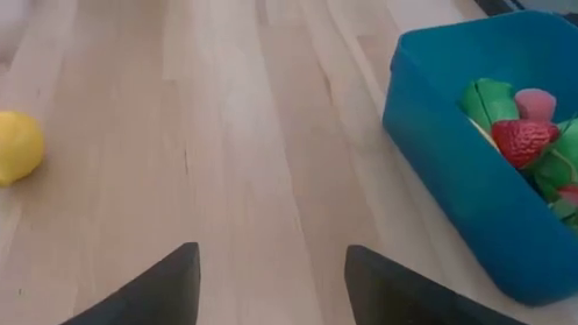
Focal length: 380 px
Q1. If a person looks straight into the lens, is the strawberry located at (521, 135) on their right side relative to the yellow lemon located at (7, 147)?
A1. no

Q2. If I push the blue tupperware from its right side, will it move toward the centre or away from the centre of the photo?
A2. toward the centre

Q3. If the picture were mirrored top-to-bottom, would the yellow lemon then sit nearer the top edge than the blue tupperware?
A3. yes

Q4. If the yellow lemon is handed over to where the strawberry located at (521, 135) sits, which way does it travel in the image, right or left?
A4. right

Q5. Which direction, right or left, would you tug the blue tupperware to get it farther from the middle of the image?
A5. right

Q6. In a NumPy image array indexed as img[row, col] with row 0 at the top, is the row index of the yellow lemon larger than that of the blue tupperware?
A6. yes

